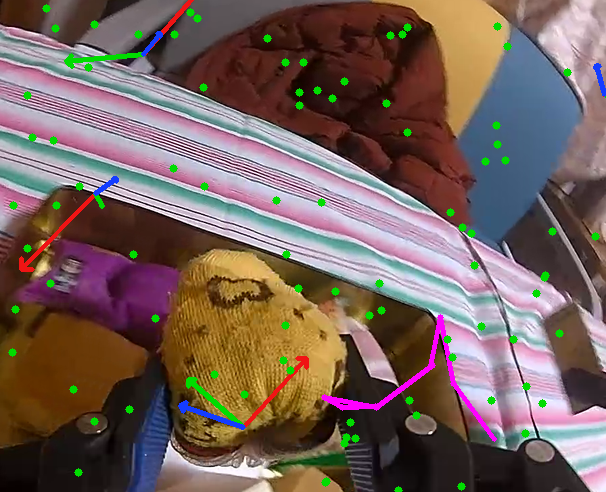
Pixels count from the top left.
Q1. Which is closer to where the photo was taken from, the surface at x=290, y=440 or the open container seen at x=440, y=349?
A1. surface at x=290, y=440

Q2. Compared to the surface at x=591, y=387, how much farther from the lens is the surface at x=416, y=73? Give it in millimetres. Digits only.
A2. 589

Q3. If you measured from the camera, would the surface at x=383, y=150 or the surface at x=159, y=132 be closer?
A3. surface at x=159, y=132

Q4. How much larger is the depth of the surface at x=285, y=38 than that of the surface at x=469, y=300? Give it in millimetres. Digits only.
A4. 334

